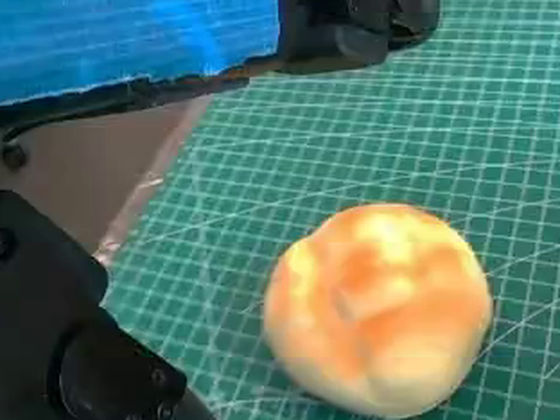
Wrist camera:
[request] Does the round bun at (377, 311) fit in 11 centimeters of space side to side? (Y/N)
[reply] Y
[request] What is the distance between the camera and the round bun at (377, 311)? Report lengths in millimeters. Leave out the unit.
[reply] 223
